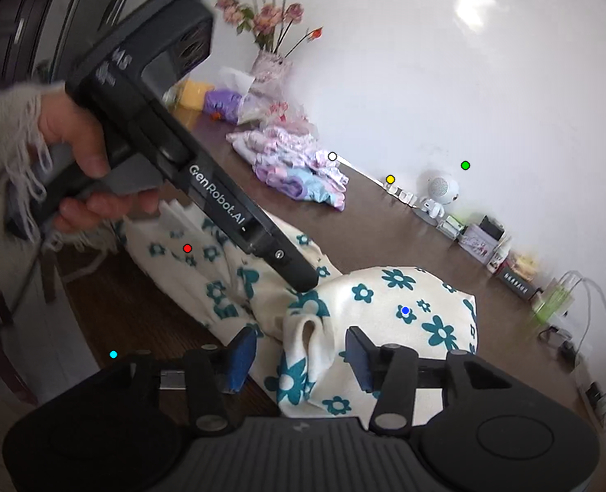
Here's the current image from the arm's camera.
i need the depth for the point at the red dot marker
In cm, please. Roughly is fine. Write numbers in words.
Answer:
Twenty-three centimetres
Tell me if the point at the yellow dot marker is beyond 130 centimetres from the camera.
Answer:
No
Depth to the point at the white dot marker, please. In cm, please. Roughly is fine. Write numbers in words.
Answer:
Fifty-six centimetres
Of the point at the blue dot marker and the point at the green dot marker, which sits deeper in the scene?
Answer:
The point at the green dot marker
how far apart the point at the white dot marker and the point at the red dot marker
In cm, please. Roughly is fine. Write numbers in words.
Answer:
Forty centimetres
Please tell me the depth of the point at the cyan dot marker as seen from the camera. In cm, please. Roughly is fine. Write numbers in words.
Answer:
Fourteen centimetres
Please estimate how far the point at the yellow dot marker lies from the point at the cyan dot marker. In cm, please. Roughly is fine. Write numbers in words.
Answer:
Eighty-one centimetres
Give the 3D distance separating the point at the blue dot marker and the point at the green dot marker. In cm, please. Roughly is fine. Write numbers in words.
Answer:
Sixty-six centimetres
